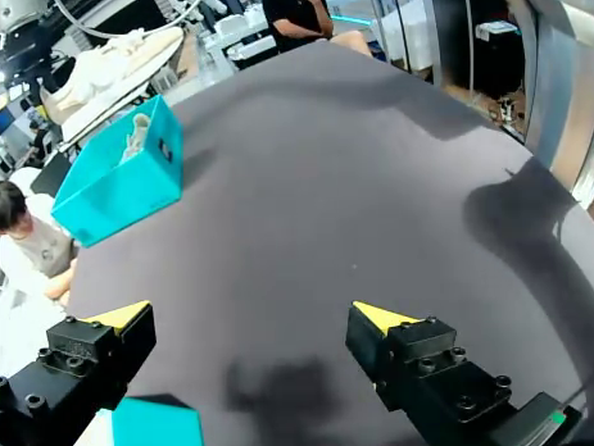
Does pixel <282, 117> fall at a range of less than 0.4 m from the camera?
nope
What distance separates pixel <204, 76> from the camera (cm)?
around 226.6 cm
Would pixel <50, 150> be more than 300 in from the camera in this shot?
nope
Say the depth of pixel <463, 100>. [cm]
around 161.2 cm
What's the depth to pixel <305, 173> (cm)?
around 47.1 cm
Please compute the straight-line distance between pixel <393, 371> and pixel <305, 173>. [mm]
around 418 mm
